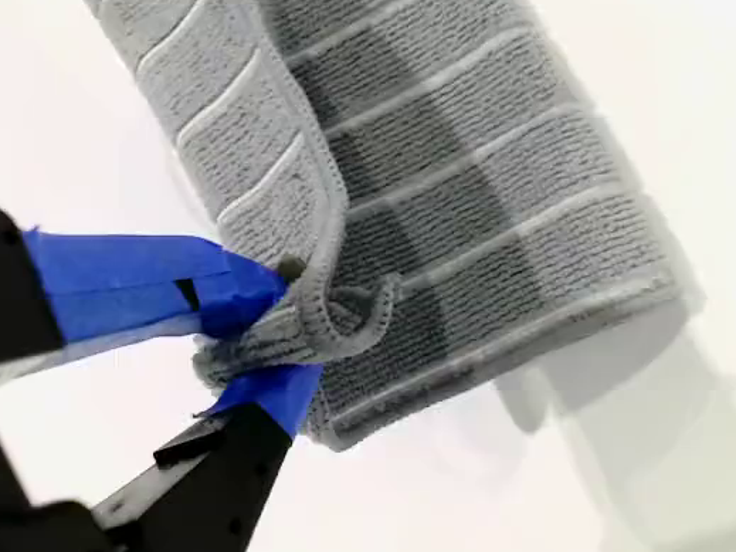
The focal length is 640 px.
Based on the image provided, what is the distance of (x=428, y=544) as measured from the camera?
0.227 metres

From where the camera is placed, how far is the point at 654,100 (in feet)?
0.569

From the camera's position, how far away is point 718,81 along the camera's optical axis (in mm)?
165

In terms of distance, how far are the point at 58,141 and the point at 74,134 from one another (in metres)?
0.021

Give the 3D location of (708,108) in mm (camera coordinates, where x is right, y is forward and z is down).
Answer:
(89, 167, -44)

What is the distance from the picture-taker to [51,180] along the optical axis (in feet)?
1.362

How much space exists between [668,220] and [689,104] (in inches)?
1.23

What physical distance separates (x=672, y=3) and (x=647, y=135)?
34 millimetres

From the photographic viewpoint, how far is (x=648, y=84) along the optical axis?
0.174 m

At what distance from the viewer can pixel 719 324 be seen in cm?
17.3

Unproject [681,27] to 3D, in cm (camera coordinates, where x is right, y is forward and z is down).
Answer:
(8.3, 16.7, -6.5)

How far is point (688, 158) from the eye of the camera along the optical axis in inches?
6.75

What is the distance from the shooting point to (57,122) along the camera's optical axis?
1.305 ft

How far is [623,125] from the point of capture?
0.177m

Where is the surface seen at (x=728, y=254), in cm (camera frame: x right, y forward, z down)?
(9.5, 17.0, -0.6)
